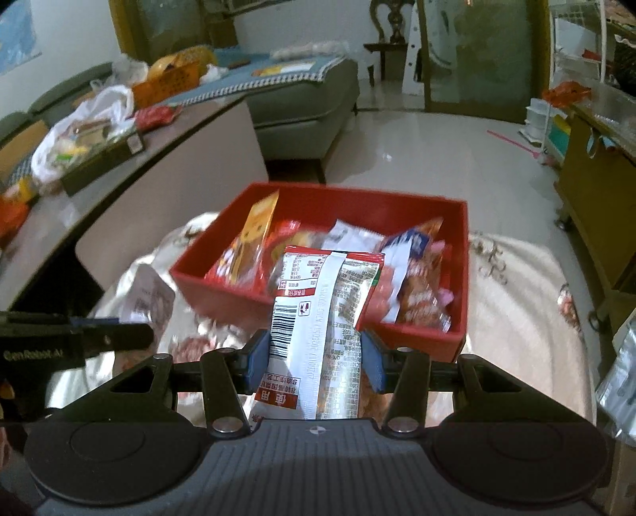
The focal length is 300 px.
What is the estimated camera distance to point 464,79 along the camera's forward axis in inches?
52.69

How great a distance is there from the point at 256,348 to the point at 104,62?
2.48 meters

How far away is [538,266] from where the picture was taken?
11.94 inches

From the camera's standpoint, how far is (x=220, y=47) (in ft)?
7.33

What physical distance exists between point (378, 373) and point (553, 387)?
23.7 cm

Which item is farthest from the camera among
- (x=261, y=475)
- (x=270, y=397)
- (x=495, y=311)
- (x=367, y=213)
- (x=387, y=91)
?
(x=387, y=91)

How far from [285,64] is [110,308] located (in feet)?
2.98

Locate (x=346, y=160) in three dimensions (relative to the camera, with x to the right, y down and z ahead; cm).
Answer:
(12.0, -45.0, 115.7)

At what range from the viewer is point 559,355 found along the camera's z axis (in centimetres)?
21.8

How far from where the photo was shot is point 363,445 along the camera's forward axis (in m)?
0.05

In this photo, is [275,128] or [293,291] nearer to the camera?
[293,291]

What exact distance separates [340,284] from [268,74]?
2.882 feet

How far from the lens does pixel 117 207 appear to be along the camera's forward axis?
1.281ft

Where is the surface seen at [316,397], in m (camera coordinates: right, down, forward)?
(-0.001, 0.058, 0.126)

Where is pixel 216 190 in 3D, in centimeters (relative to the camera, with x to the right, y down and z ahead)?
(-23.4, -18.5, 64.5)

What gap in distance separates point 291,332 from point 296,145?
2.825 ft

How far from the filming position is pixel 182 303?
0.35 meters

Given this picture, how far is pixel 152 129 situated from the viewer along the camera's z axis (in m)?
0.59

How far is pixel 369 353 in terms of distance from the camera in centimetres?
11.9

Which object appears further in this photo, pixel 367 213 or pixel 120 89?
pixel 120 89

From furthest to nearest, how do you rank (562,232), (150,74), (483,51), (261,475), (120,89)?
1. (483,51)
2. (150,74)
3. (562,232)
4. (120,89)
5. (261,475)

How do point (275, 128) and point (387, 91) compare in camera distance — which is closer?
point (275, 128)

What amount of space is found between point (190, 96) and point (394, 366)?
3.585 ft
